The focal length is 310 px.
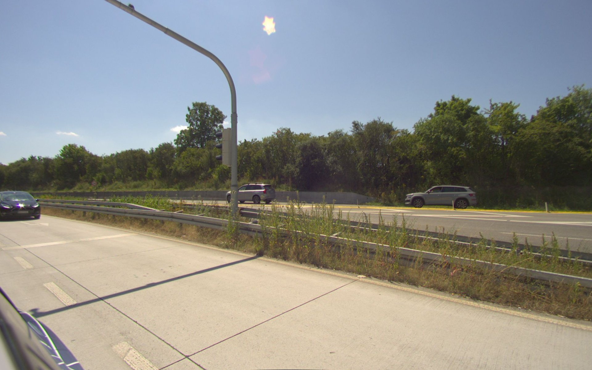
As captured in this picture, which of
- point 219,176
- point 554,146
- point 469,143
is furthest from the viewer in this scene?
point 219,176

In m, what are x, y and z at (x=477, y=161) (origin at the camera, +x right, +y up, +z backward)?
(16.58, 1.99, -27.36)

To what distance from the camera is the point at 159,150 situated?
45.8 metres

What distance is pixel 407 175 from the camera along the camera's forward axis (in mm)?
30485

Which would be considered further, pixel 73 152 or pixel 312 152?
pixel 73 152

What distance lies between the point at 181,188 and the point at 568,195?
39574mm

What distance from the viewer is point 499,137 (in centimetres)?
2682

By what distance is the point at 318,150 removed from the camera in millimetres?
31584

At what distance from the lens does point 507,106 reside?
27531 millimetres

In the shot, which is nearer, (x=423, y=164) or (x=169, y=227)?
(x=169, y=227)

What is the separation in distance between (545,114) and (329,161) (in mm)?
19266

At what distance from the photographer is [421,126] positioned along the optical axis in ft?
93.2

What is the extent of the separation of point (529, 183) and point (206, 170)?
34.5m

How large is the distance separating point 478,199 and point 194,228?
19.3 m

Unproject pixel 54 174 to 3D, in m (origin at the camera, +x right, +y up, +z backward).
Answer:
(-49.57, 1.87, -64.27)

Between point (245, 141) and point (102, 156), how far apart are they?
37.7 m

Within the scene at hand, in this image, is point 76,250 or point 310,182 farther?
point 310,182

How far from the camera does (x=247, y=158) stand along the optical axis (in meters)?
36.5

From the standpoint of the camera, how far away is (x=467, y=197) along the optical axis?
2097cm

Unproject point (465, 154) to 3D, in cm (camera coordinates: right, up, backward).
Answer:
(1383, 228, -2445)

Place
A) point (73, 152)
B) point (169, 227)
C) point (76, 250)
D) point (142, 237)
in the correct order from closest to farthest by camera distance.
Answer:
point (76, 250), point (142, 237), point (169, 227), point (73, 152)

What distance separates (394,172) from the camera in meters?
29.2

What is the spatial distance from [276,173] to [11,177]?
250 feet
